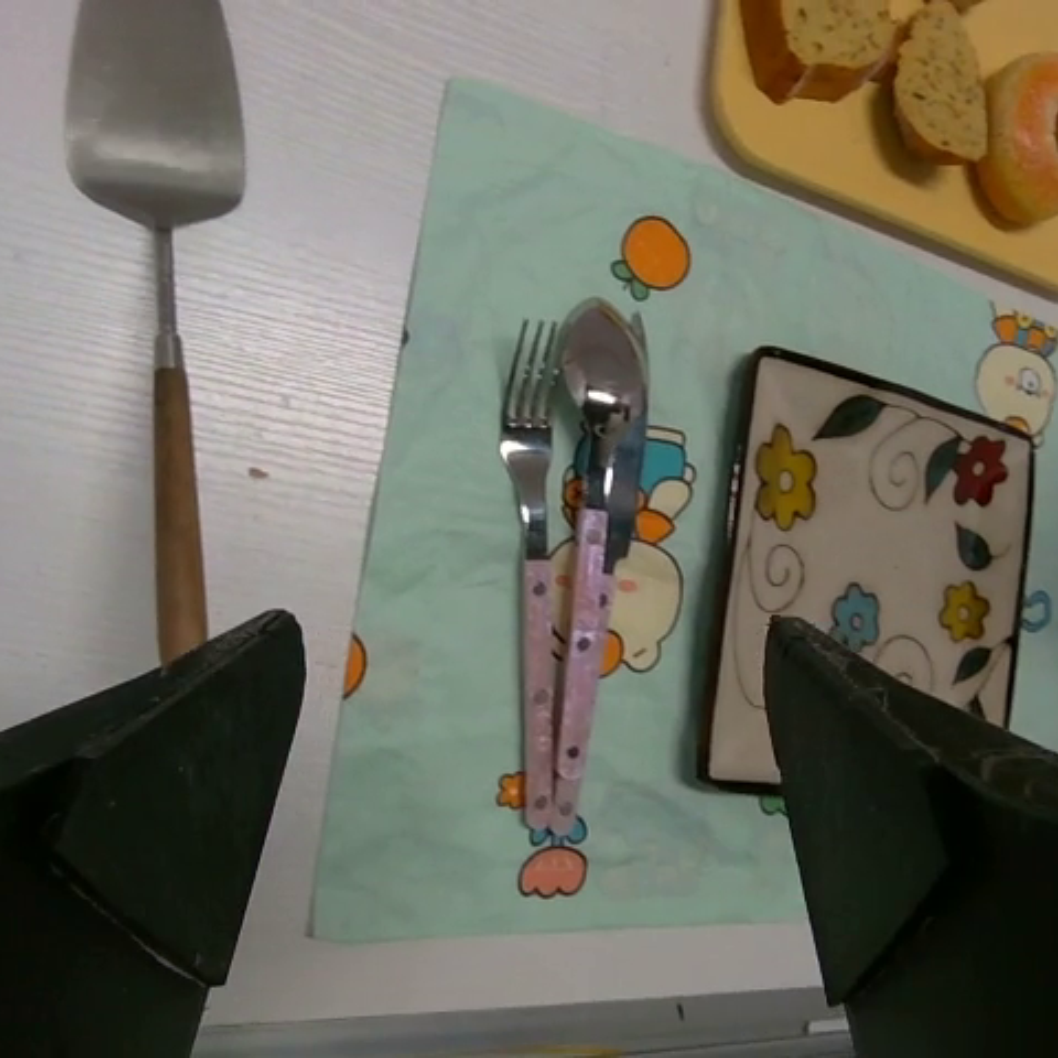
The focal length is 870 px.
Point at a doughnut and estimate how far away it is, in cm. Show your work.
Location: (1034, 133)
Opposite edges: (1037, 54), (1037, 223)
Span in the image = 223 - 54 = 169 px
Physical span ~ 9.1 cm
Depth = focal length * physical span / span in the image = 870 * 9.1 / 169 = 46.8 cm
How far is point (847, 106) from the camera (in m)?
0.454
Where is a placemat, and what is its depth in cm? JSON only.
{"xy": [470, 309], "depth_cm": 36.3}
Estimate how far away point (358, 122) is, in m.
0.343
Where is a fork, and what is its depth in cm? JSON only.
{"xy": [530, 554], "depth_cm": 36.7}
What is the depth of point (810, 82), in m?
0.427
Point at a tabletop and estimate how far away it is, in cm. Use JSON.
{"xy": [5, 488], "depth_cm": 29.2}
